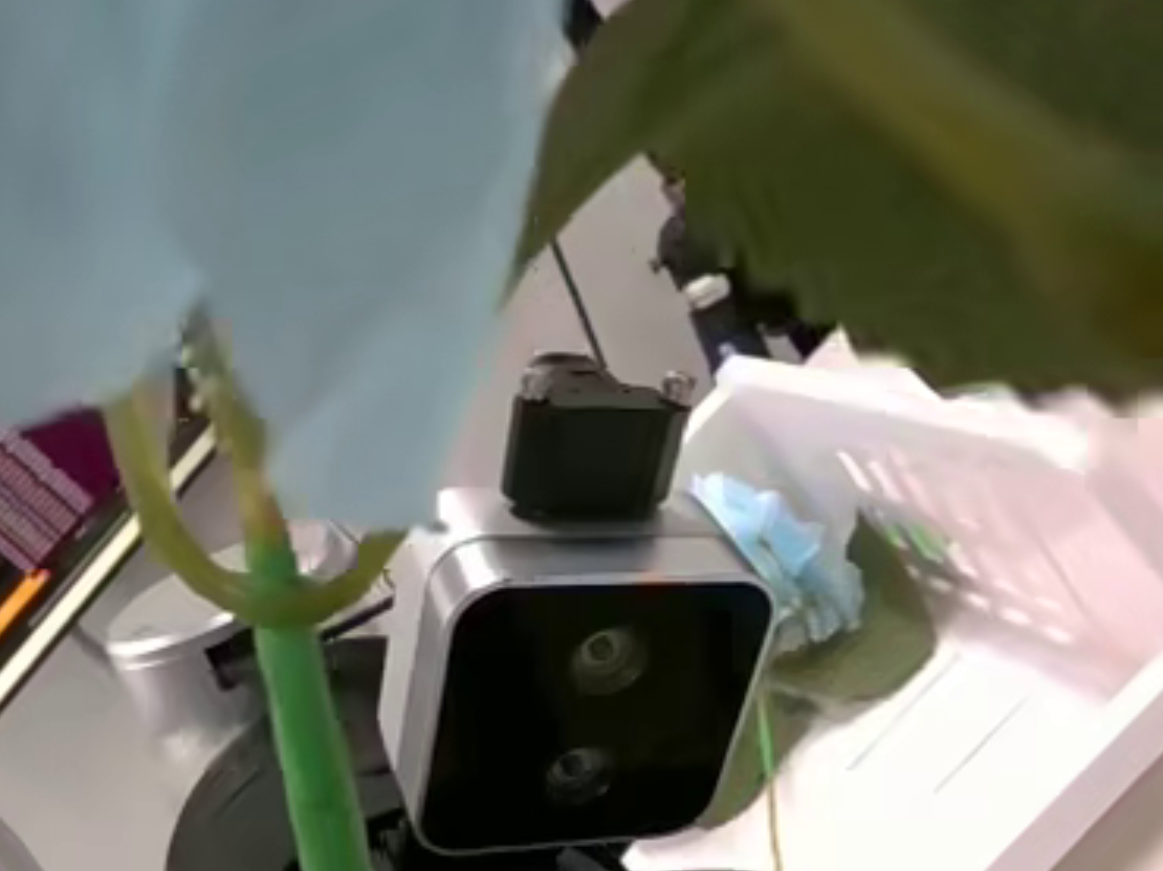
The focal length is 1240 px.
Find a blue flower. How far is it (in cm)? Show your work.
Position in the image: (784, 529)
Edges: (750, 485), (832, 640)
Span in pixels = √((832 − 750)² + (640 − 485)²) = 175 px
Actual span ≈ 8.9 cm
Distance = focal length × actual span ÷ span in pixels = 1240 × 8.9 ÷ 175 = 63.1 cm
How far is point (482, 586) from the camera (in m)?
0.14
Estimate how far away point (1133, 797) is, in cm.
44.3
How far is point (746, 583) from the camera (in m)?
0.15
